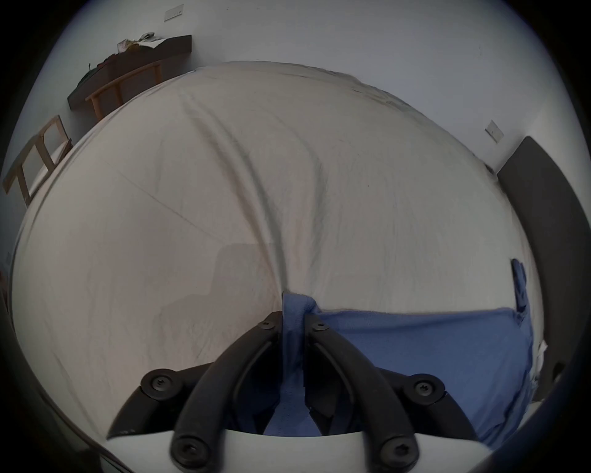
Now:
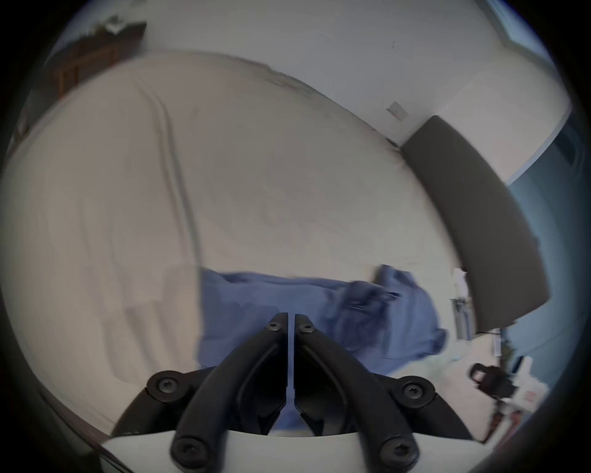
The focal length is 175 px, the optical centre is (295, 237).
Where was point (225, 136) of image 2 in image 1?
[384, 257]
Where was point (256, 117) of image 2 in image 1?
[402, 177]
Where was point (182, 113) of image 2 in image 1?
[270, 171]
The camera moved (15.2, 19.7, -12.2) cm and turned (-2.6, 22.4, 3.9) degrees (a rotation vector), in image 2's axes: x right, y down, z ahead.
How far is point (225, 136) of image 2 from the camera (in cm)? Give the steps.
Match in image 1: (384, 257)
Lens distortion: too large to triangulate
Depth: about 27.9 cm
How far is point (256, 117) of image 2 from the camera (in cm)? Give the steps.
Match in image 1: (402, 177)
Lens distortion: too large to triangulate
Depth: about 36.6 cm
